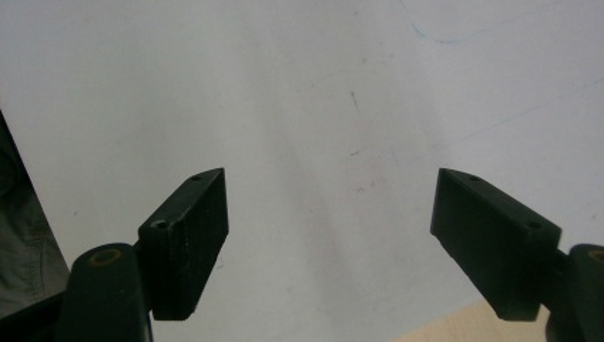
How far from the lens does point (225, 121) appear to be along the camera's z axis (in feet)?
0.74

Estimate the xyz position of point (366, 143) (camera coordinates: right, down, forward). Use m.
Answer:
(0.049, -0.021, 0.233)

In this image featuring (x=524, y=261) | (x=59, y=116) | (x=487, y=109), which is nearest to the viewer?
(x=524, y=261)

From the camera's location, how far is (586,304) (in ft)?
0.17

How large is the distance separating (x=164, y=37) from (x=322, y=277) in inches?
8.25

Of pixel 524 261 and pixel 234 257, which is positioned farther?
pixel 234 257

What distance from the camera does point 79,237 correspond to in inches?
8.59

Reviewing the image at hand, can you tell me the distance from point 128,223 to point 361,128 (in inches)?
7.17

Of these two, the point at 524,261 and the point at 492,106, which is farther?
the point at 492,106

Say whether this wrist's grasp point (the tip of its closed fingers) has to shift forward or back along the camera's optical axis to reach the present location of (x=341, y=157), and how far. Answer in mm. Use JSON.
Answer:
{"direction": "forward", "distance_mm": 119}

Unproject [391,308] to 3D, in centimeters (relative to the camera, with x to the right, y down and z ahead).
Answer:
(6.8, 10.5, 23.4)

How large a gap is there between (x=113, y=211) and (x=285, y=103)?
146 millimetres

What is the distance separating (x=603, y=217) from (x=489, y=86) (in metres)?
0.14

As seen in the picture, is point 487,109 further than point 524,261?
Yes

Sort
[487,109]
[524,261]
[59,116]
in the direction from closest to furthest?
[524,261] → [59,116] → [487,109]

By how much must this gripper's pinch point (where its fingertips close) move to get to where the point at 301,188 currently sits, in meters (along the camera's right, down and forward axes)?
(-0.009, 0.007, 0.117)

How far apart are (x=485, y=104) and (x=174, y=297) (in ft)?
0.83

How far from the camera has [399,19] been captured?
0.23 m

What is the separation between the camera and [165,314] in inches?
2.84

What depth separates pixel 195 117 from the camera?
22.4 centimetres

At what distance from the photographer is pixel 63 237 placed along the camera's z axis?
217 millimetres

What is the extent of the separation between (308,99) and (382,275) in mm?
144

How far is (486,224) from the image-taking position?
0.255ft

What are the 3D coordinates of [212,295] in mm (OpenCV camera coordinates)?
(-64, 91, 225)

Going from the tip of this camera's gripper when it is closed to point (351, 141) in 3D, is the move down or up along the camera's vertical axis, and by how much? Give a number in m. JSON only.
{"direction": "up", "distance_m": 0.028}

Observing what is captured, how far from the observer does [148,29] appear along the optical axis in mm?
221

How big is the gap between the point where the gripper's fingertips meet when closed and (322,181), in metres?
0.12
